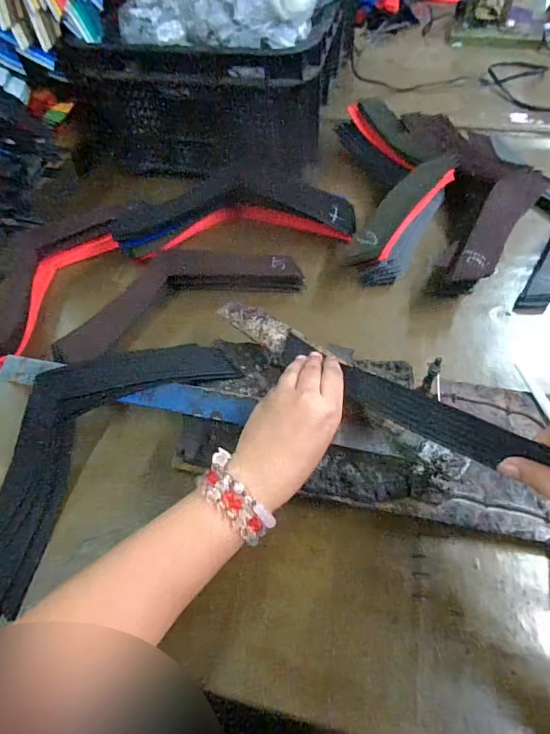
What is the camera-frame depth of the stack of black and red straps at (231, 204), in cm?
61.3
